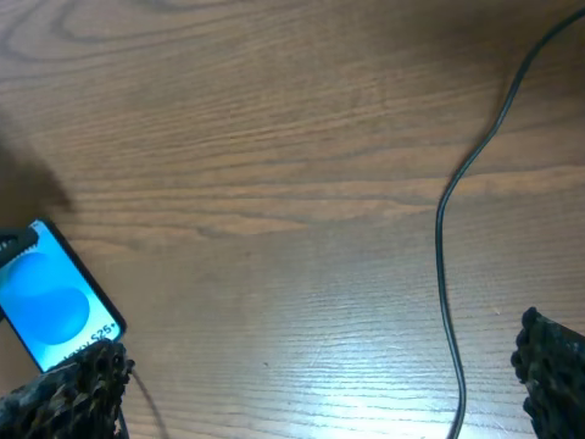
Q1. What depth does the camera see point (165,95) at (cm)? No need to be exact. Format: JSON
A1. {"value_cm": 38}

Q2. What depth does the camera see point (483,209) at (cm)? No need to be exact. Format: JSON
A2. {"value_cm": 28}

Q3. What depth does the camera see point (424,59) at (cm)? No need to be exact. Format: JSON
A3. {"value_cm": 30}

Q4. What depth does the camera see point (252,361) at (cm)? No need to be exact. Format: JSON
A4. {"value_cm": 34}

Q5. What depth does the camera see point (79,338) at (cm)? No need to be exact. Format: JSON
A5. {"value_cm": 39}

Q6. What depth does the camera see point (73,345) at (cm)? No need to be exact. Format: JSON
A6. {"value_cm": 39}

